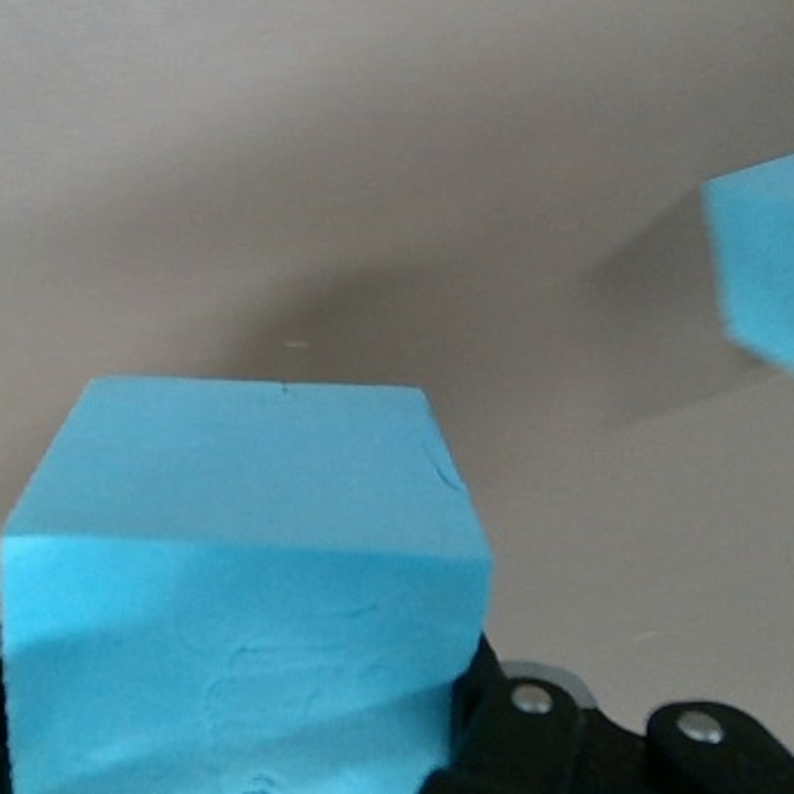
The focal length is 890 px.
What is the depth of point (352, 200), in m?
0.299
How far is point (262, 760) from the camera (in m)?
0.114
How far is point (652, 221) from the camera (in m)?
0.312
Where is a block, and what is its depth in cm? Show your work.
Position in the image: (246, 565)
Endpoints: (1, 595), (487, 595)
Span in the image = 487 - 1 = 486 px
Actual span ≈ 6.3 cm
Depth = focal length × actual span / span in the image = 890 × 6.3 / 486 = 11.5 cm
